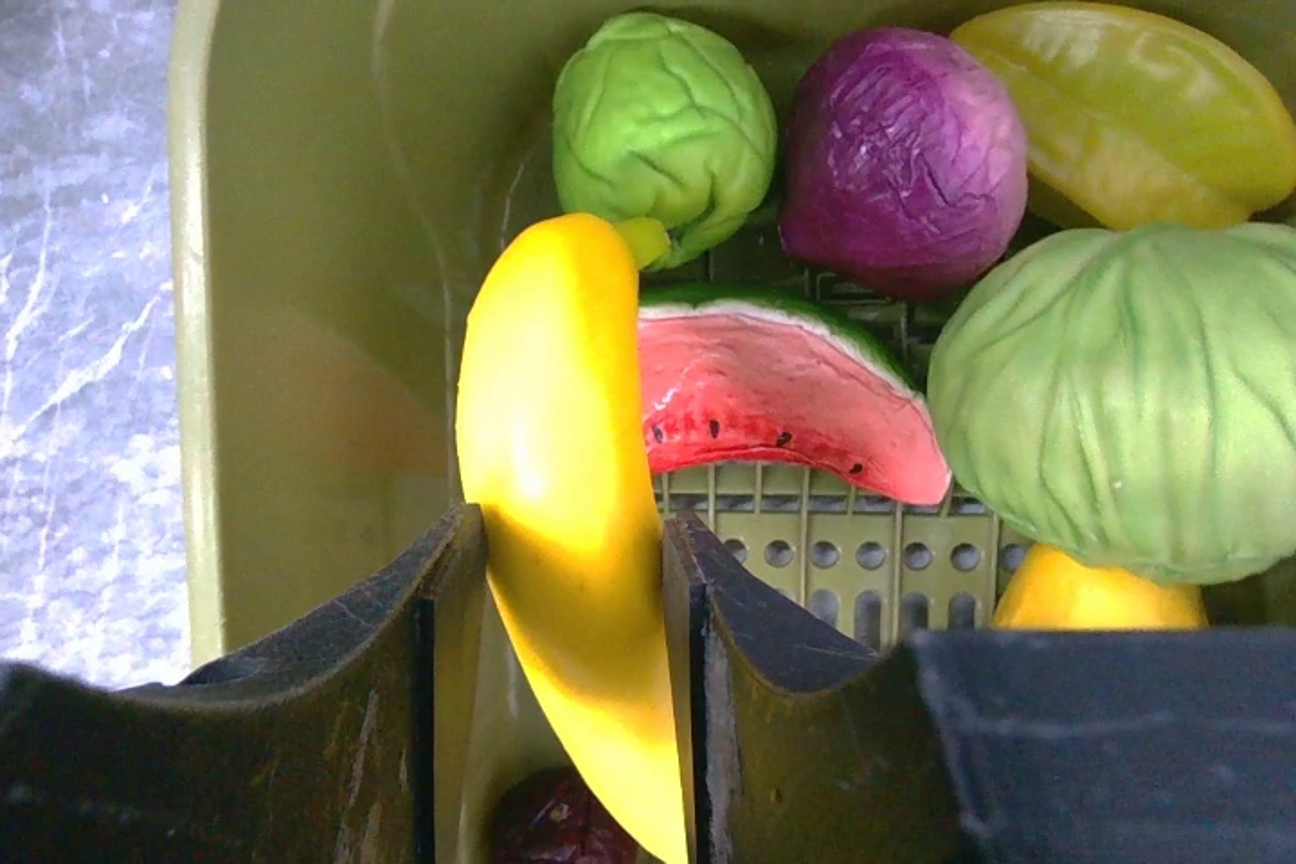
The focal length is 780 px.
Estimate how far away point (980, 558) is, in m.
0.27
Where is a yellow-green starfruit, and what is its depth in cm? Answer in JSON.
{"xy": [1136, 108], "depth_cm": 20.2}
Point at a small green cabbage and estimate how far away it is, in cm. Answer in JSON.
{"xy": [665, 126], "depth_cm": 20.1}
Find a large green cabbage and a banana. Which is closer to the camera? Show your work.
Large green cabbage: at (1154, 396), depth ≈ 16.5 cm
Banana: at (560, 450), depth ≈ 13.9 cm
Comparison: 13.9 < 16.5
Closer: banana
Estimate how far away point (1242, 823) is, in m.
0.03
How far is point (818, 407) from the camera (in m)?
0.24
